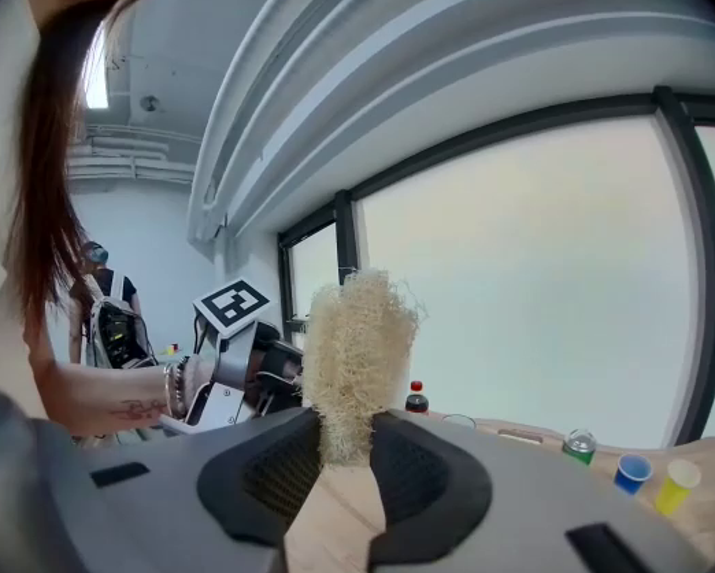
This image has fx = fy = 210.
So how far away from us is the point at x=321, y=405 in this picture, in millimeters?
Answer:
About 96 mm
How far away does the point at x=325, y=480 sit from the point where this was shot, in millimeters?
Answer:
About 319 mm
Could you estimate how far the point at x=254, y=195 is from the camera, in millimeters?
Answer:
About 1492 mm
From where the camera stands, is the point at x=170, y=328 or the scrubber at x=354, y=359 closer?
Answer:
The scrubber at x=354, y=359
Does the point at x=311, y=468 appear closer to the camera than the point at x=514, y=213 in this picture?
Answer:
Yes
